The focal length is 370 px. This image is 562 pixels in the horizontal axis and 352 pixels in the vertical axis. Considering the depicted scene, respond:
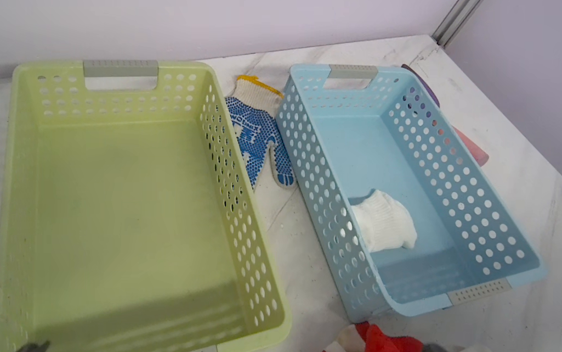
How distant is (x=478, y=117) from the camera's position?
0.713 metres

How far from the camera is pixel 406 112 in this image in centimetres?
57.1

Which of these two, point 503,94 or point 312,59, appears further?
point 503,94

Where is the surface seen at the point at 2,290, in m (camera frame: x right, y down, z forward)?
(-0.192, 0.074, 0.236)

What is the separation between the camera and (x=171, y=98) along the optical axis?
43.6cm

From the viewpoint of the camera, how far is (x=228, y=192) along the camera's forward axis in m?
0.396

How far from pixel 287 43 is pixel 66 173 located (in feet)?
1.406

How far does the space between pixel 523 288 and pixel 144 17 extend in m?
0.597

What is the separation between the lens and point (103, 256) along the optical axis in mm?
348

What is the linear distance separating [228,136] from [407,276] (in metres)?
0.264

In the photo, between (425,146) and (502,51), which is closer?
(425,146)

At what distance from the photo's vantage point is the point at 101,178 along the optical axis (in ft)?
1.274

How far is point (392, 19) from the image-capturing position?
755 mm

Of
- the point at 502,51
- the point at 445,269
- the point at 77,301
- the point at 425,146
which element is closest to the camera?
the point at 77,301

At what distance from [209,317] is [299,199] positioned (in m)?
0.179

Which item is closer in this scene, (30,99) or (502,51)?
(30,99)

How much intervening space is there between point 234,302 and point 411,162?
336 mm

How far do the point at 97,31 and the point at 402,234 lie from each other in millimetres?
460

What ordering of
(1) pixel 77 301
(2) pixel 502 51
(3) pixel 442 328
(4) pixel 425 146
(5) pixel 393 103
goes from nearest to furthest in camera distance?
(1) pixel 77 301 → (3) pixel 442 328 → (4) pixel 425 146 → (5) pixel 393 103 → (2) pixel 502 51

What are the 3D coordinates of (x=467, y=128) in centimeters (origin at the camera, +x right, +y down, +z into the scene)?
(31.5, -7.9, 68.1)

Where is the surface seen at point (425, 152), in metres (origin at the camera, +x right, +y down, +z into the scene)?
(0.198, -0.033, 0.548)

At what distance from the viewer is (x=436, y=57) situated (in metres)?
0.783

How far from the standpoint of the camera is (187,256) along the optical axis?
379 millimetres
